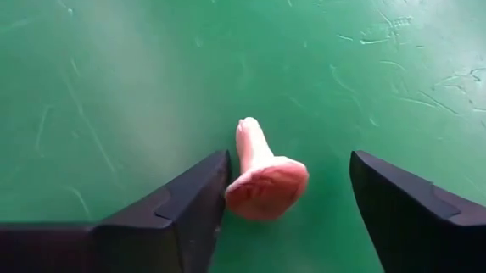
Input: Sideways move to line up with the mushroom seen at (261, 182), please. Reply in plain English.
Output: Best guess: 1.3cm to the left.
